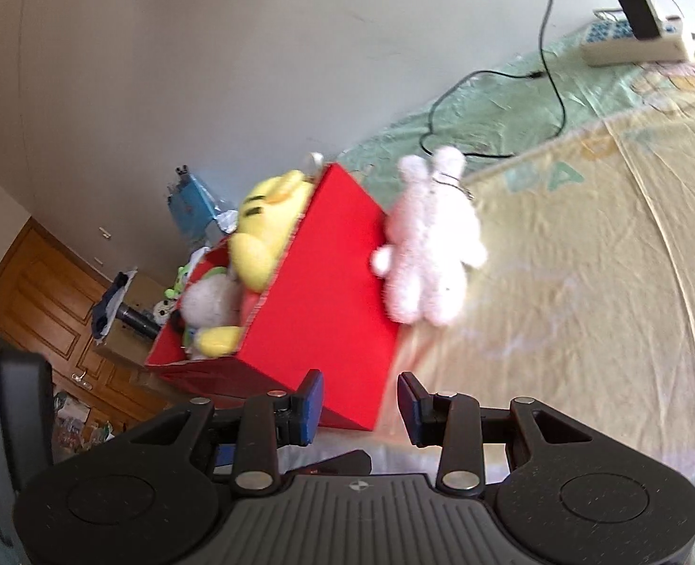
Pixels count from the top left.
Give me the range from the camera to point 201,451.
A: 115 mm
B: 68 mm
C: 41 mm
B: 68 mm
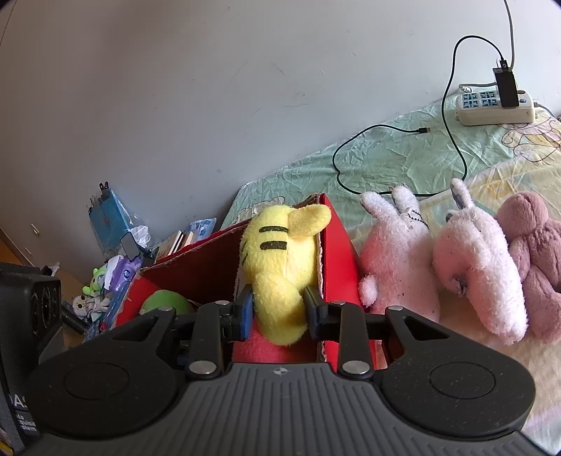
Give me the range from the camera to point 129,198.
A: 812 mm
B: 478 mm
C: 1380 mm
D: 281 mm
A: 812 mm
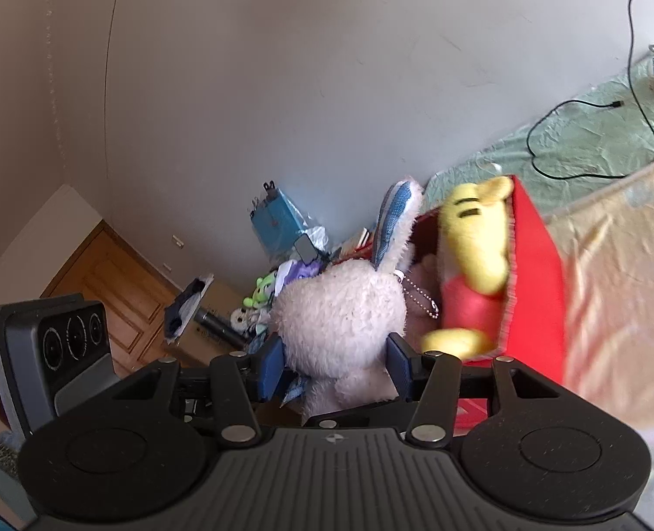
Give me the range from the camera to point 585,375.
A: 196 mm
B: 342 mm
A: 196 mm
